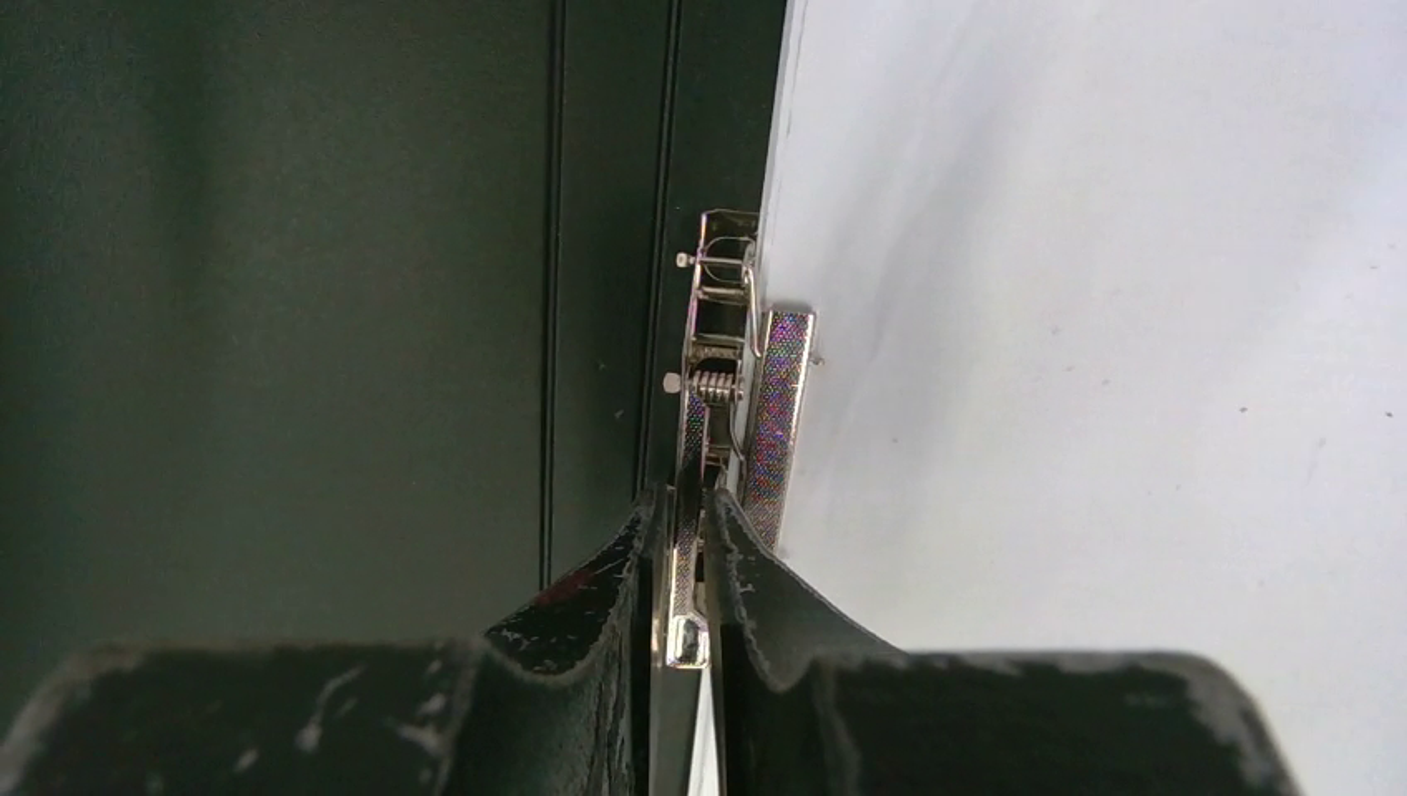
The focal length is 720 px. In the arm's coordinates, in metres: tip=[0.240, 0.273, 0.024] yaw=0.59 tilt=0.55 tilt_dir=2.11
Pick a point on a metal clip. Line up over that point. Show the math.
Metal clip: at (720, 460)
Spot straight below the gripper: (684, 497)
Error right in the picture: about 0.008 m
Error up in the picture: about 0.007 m
Picture right, in the arm's axes = (cos(yaw), sin(yaw)) = (cos(0.59), sin(0.59)) = (0.831, 0.556)
Picture up, in the arm's axes = (-sin(yaw), cos(yaw)) = (-0.556, 0.831)
Move = error right * picture right + error up * picture up = 0.008 * (0.831, 0.556) + 0.007 * (-0.556, 0.831) = (0.003, 0.010) m
New position = tip + move = (0.240, 0.273) + (0.003, 0.010) = (0.243, 0.283) m
Length of the move = sqrt(0.003^2 + 0.010^2) = 0.010 m
Lined up already (within 0.02 m)? 0.010 < 0.02, so yes
